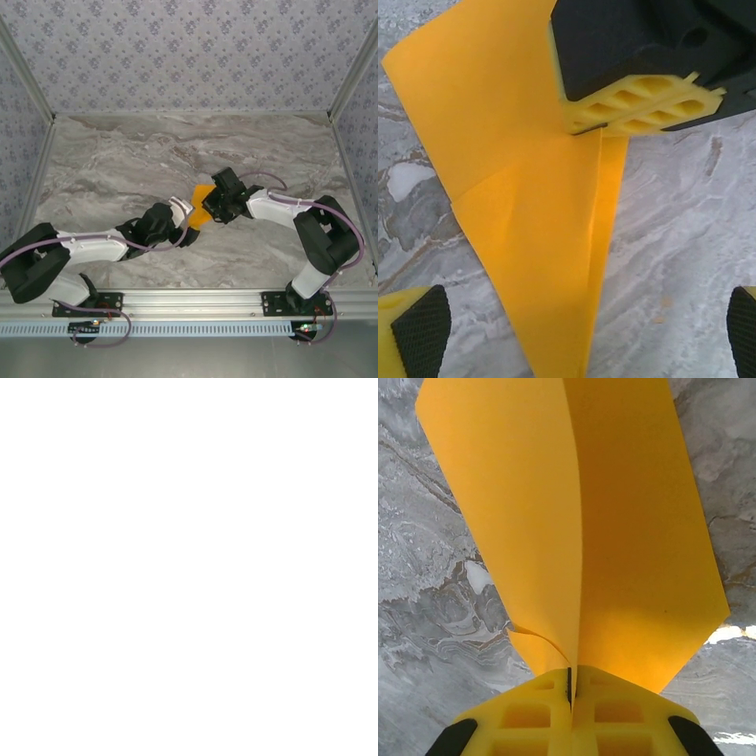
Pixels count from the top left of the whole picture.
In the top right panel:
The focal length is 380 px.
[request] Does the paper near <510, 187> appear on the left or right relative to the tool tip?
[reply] left
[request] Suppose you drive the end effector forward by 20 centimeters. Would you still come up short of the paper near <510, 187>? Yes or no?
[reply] No
